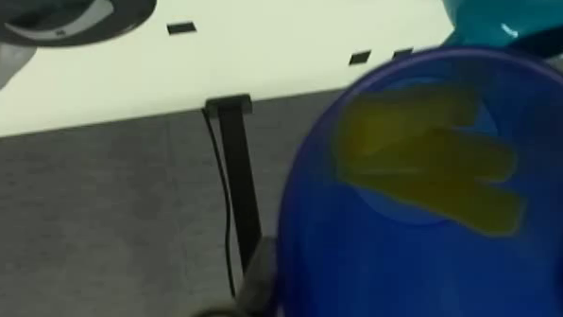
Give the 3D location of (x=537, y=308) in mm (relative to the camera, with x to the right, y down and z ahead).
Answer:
(57, 33, 151)

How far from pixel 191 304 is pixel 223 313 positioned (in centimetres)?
104.1

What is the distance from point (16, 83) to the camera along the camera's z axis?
0.576 metres

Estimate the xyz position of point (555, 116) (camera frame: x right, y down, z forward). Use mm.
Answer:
(58, -9, 146)

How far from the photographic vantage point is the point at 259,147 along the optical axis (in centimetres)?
103.2

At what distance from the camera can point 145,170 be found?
1.176 meters

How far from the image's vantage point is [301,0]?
51.3 cm

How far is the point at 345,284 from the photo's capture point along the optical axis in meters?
0.158

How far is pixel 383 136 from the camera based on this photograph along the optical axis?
0.157m

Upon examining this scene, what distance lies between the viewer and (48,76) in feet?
1.870

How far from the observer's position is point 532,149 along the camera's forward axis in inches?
6.00

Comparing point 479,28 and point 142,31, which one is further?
point 142,31

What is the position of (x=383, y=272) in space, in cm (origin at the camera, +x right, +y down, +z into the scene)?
(2.4, 2.7, 16.2)

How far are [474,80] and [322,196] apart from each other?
0.138ft

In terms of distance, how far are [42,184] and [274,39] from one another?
724mm

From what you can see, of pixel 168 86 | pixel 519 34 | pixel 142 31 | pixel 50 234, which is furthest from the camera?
pixel 50 234

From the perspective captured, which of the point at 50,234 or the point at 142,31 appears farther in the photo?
the point at 50,234

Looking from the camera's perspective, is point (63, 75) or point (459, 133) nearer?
point (459, 133)

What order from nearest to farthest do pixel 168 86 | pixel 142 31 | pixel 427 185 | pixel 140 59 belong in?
pixel 427 185
pixel 142 31
pixel 140 59
pixel 168 86

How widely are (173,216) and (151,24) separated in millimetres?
690

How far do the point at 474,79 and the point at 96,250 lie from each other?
1.062 metres

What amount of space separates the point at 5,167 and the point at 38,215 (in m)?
0.100

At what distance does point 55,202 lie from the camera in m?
1.158
